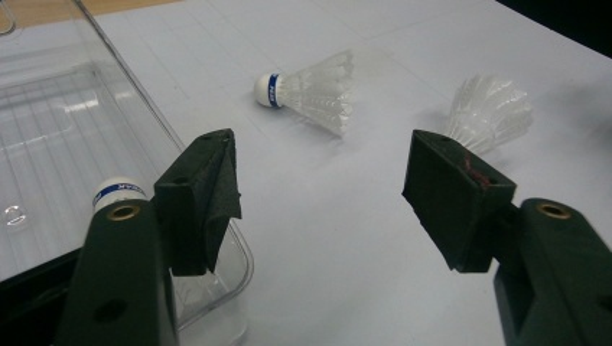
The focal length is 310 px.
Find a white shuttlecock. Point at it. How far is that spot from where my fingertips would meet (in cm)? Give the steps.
Where the fingertips would meet: pixel (320, 159), depth ≈ 10.8 cm
White shuttlecock: pixel (491, 118), depth ≈ 22.8 cm
Ahead = object depth - fingertip depth = 22.8 - 10.8 = 12.0 cm
Right of the fingertips ≈ 13.1 cm
Down from the fingertips ≈ -3.5 cm
Total distance = √(ahead² + right² + down²) = √(12.0² + 13.1² + (-3.5)²) = 18.1 cm
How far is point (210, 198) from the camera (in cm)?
8.6
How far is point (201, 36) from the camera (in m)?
0.310
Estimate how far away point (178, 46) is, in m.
0.295
